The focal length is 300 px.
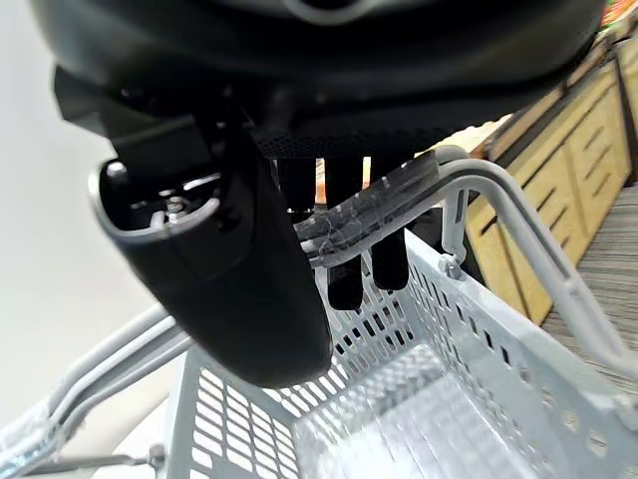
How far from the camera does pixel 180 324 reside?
0.212 ft

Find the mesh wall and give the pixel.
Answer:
[400,400]

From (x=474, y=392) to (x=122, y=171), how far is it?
0.337 meters

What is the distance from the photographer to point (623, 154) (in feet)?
4.107

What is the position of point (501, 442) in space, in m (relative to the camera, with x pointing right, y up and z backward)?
(0.165, -0.174, -0.268)

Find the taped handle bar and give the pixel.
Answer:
(375, 216)

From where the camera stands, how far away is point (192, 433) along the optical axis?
251 millimetres

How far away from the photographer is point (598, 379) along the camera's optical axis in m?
0.139

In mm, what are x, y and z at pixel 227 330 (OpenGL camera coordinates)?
(-20, -18, -65)

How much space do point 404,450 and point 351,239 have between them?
0.303m

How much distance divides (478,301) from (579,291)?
87mm

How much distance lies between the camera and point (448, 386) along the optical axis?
0.327m

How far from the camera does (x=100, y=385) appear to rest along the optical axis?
0.387 ft

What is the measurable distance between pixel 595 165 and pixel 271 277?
4.900 feet

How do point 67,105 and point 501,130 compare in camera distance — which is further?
point 501,130

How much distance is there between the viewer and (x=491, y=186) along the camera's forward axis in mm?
118

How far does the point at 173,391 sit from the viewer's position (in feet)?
0.876

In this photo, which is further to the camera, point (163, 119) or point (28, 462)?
point (28, 462)

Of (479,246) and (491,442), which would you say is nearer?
(491,442)
